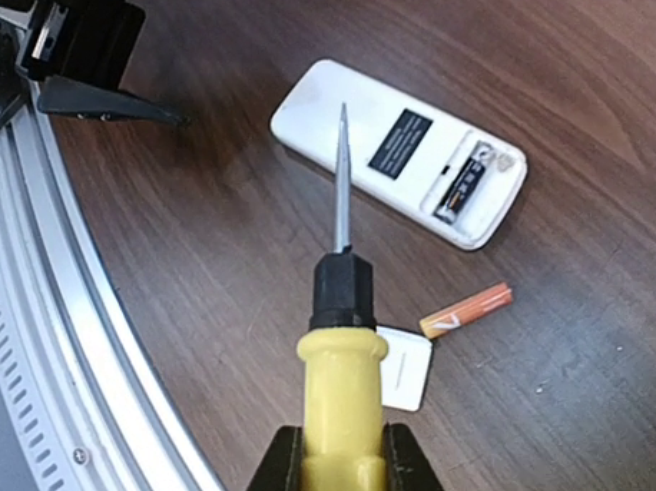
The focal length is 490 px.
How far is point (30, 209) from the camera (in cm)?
32.1
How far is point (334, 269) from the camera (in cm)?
10.1
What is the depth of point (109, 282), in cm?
27.6
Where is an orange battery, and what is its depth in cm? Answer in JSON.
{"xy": [473, 308], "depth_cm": 20.8}
